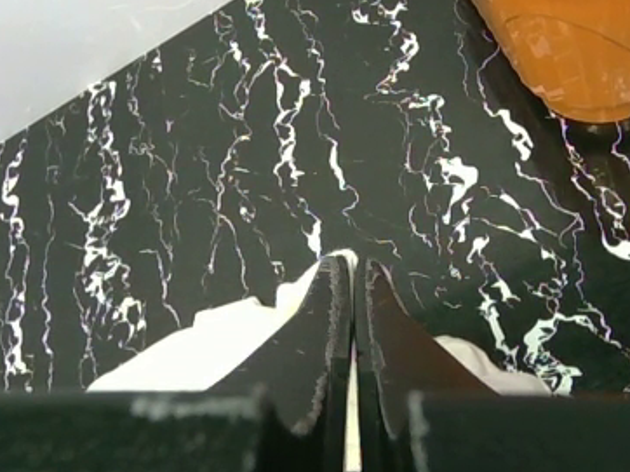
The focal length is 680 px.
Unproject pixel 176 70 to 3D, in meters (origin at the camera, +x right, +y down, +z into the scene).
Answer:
(-0.150, -0.181, 0.742)

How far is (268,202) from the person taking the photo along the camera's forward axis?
0.593 metres

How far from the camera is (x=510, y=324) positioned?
44.4cm

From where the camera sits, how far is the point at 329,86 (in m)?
0.618

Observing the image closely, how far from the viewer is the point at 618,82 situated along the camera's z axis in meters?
0.416

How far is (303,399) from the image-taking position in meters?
0.079

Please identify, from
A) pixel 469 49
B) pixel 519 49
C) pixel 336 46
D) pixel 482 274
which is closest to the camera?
pixel 519 49

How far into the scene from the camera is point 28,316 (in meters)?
0.679

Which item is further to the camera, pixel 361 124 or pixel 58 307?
pixel 58 307

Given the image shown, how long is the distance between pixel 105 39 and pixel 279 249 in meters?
0.365

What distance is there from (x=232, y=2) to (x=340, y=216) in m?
0.334

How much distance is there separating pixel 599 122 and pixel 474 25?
0.154m

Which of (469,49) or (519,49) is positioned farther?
(469,49)

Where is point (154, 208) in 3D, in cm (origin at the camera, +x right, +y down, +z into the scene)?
(-15.2, -2.8, 66.1)

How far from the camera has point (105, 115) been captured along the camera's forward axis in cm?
76.6

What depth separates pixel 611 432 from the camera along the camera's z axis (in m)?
0.032

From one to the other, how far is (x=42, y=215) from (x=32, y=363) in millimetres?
169

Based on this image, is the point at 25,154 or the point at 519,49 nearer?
the point at 519,49

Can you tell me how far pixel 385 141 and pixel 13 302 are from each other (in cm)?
40.9

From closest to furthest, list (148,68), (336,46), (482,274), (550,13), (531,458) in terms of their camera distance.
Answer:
(531,458) < (550,13) < (482,274) < (336,46) < (148,68)

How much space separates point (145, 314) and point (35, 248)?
19.0cm

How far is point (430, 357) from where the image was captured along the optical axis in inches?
3.59

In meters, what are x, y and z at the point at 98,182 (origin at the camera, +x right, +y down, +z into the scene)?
(-0.224, -0.057, 0.720)
